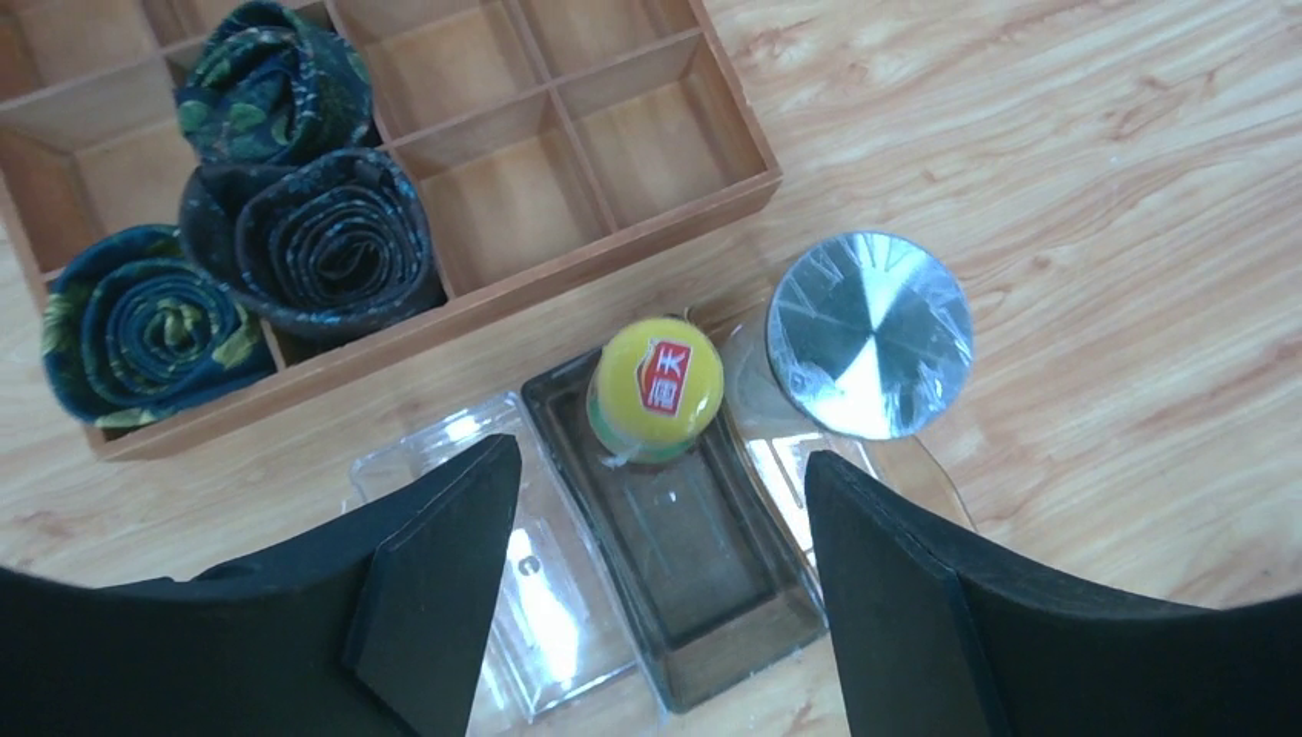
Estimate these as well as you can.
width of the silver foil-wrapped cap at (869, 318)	66 millimetres
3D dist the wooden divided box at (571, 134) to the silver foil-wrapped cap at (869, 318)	190 millimetres
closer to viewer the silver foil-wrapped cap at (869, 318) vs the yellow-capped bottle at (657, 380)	The yellow-capped bottle
